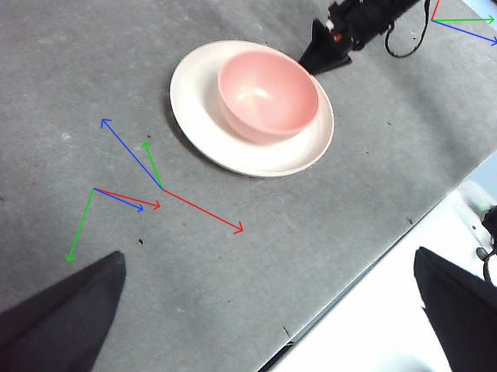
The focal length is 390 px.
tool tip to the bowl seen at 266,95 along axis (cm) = 40
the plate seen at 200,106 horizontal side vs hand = left
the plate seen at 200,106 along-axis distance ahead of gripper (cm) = 36
